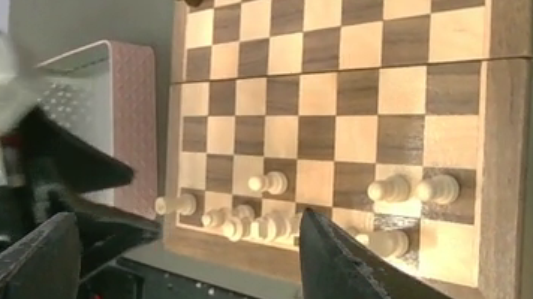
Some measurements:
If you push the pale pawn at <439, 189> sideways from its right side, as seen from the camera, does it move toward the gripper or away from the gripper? Toward the gripper.
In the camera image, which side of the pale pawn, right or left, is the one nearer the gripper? Left.
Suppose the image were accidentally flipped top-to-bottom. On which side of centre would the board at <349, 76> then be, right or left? Right.
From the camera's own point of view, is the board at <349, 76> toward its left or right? Right.
